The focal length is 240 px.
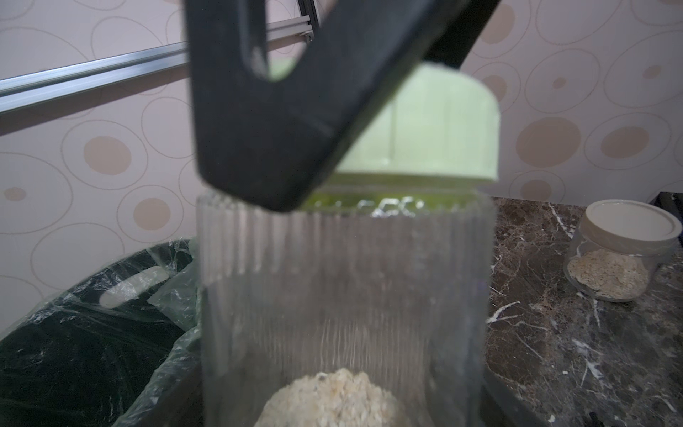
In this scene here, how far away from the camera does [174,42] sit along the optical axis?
43.8cm

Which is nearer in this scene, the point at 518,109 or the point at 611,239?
the point at 611,239

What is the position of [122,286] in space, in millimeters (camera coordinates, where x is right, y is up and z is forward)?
(-230, -73, 253)

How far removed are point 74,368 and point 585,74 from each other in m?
0.820

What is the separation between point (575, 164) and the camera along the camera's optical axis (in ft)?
1.657

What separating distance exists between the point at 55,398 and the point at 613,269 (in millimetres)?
618

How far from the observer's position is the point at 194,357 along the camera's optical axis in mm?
138

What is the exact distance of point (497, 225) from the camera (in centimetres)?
49.5

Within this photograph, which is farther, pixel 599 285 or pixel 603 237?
pixel 599 285

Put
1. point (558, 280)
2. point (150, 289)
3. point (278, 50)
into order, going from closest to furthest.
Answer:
1. point (150, 289)
2. point (558, 280)
3. point (278, 50)

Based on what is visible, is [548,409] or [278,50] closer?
[548,409]

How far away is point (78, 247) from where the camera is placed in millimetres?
384

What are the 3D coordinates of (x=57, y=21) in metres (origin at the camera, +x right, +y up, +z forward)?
(-0.390, 0.250, 0.332)

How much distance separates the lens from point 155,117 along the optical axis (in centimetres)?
43.6

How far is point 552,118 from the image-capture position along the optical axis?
0.487 metres

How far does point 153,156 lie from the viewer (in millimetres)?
444

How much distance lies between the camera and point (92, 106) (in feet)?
1.219

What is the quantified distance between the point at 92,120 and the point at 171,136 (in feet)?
0.356

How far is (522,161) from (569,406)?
0.461 metres

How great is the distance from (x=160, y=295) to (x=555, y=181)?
0.731 metres

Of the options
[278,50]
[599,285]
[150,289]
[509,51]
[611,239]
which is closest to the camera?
[150,289]

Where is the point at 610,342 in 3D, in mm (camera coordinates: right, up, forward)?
(343, -152, 300)

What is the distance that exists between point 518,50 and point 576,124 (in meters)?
0.179
